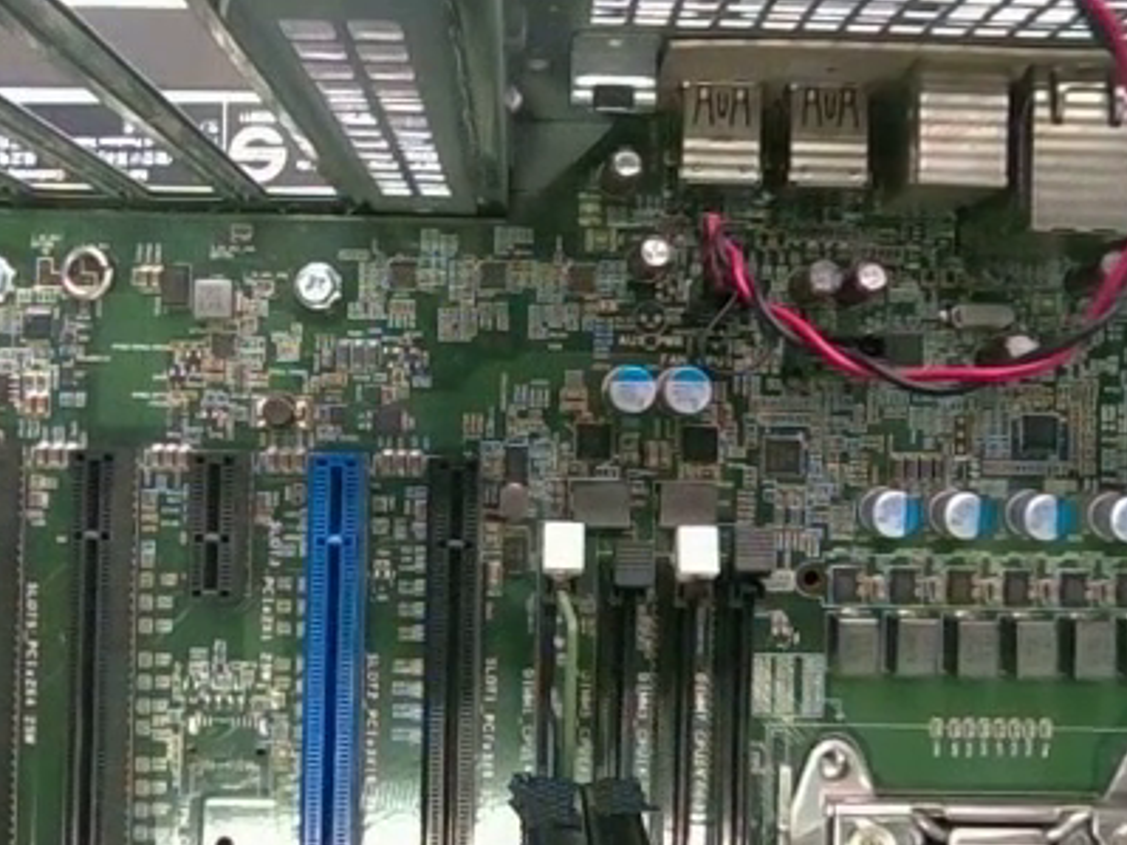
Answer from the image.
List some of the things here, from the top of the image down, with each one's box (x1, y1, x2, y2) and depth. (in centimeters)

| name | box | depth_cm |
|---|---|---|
| cylindrical capacitor | [602, 365, 658, 415] | 19.4 |
| cylindrical capacitor | [658, 365, 715, 418] | 19.2 |
| cylindrical capacitor | [856, 486, 918, 540] | 19.4 |
| cylindrical capacitor | [926, 489, 986, 543] | 19.4 |
| cylindrical capacitor | [1006, 492, 1062, 543] | 19.4 |

